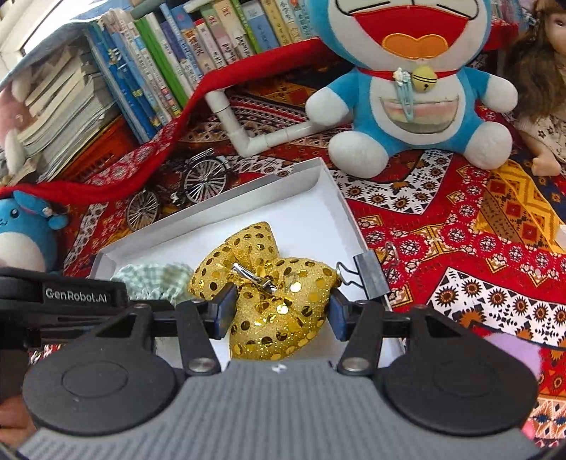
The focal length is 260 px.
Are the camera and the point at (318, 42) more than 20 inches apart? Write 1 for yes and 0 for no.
0
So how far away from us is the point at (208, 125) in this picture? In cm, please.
Approx. 36.3 centimetres.
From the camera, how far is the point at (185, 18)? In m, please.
Approx. 0.258 metres.
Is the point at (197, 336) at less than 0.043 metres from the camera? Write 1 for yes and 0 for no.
0
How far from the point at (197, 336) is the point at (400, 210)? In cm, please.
Approx. 20.0 centimetres.
